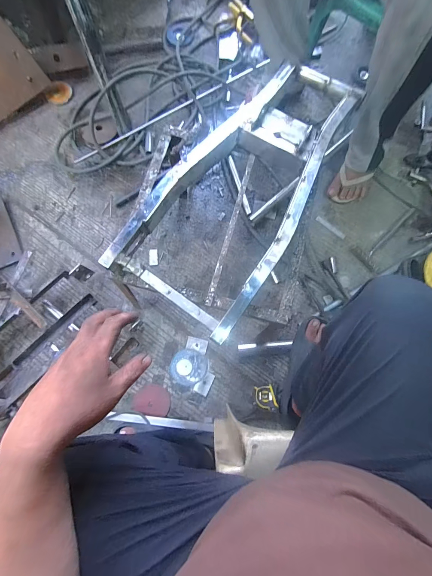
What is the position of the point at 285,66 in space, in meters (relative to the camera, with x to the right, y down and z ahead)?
(0.157, -0.497, 0.632)

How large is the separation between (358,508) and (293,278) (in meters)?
0.375

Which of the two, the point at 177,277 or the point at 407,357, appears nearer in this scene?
the point at 407,357

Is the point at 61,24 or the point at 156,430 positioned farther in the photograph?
the point at 61,24

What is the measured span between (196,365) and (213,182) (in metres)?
0.590

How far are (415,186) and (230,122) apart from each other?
70.2cm

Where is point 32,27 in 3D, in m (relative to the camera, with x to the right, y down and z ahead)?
(-0.592, -0.841, 0.906)

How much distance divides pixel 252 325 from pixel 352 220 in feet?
1.582

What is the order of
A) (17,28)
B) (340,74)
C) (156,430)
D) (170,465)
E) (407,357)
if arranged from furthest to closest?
(340,74), (17,28), (156,430), (170,465), (407,357)

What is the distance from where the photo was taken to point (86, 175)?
0.928m

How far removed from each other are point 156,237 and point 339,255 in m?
0.577

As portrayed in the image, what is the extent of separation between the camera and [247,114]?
60.1 centimetres

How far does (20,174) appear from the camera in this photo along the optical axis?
0.936 m

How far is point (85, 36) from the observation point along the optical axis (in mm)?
747

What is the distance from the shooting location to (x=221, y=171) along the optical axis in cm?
94.1

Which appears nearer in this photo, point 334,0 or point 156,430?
point 156,430

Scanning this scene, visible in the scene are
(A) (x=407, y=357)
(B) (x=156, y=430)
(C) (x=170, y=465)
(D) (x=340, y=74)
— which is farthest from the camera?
(D) (x=340, y=74)

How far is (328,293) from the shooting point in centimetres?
84.6

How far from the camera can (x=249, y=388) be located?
0.780 metres

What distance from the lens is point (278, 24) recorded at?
2.559 feet

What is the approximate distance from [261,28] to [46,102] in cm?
75.8

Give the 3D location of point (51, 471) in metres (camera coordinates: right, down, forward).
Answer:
(-0.148, 0.165, 0.253)

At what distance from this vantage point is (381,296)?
377mm
